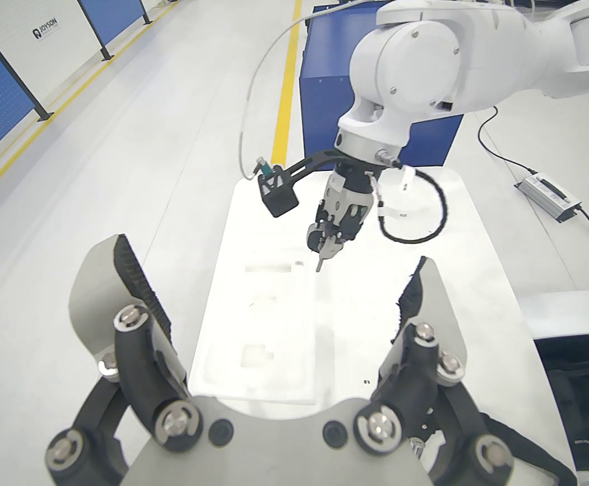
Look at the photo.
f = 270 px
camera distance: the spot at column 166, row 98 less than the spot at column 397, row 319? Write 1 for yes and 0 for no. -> 0
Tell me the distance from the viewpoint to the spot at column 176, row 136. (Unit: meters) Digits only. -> 2.04
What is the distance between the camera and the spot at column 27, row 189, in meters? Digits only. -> 1.85
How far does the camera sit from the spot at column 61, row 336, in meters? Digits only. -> 1.15
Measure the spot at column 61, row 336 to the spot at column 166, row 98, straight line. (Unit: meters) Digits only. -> 2.22
